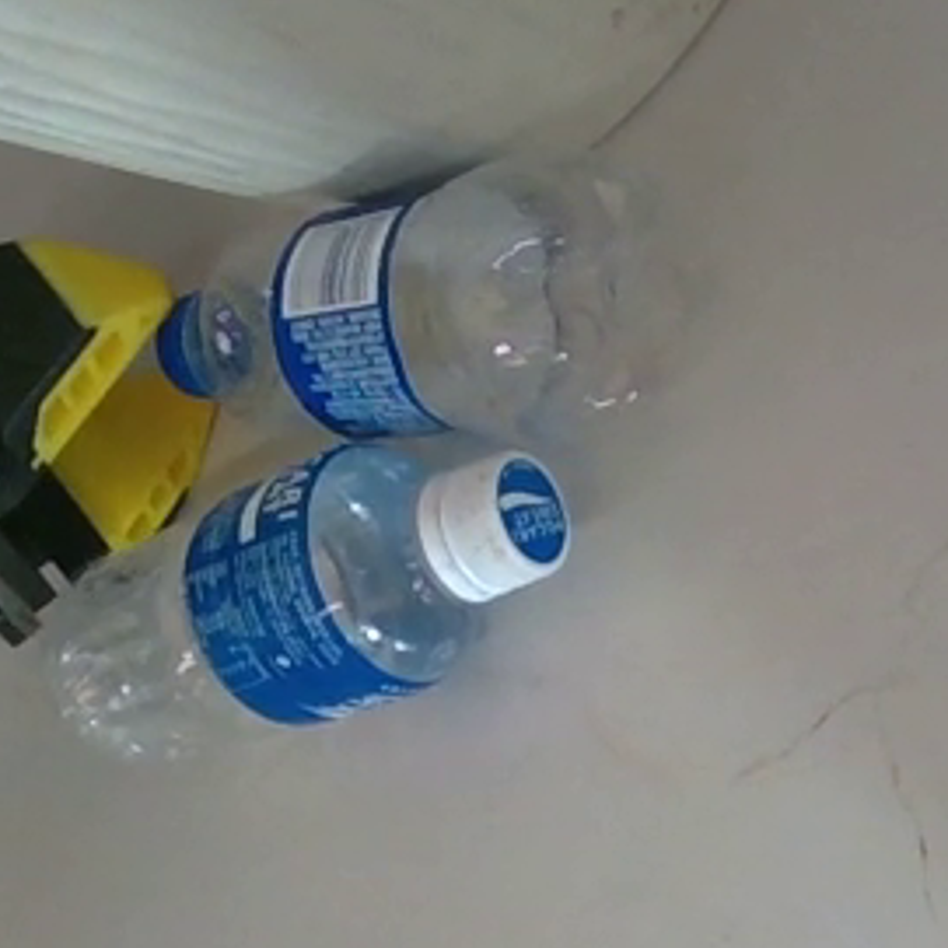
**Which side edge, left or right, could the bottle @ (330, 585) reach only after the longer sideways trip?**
right

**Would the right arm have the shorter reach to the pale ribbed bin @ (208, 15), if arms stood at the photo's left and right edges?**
no

